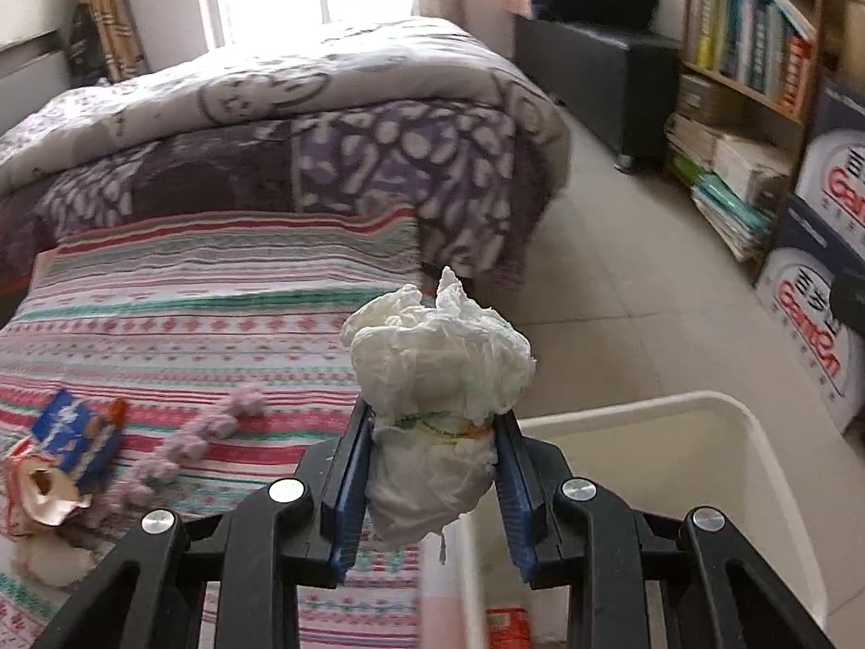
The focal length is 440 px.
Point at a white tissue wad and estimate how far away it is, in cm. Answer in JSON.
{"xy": [438, 371], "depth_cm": 9.6}
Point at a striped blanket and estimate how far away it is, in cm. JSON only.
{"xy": [164, 314], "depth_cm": 37.1}
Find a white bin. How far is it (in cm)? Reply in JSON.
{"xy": [673, 454], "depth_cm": 29.0}
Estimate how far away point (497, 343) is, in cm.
10.1
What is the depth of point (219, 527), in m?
0.07
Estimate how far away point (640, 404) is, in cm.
27.5
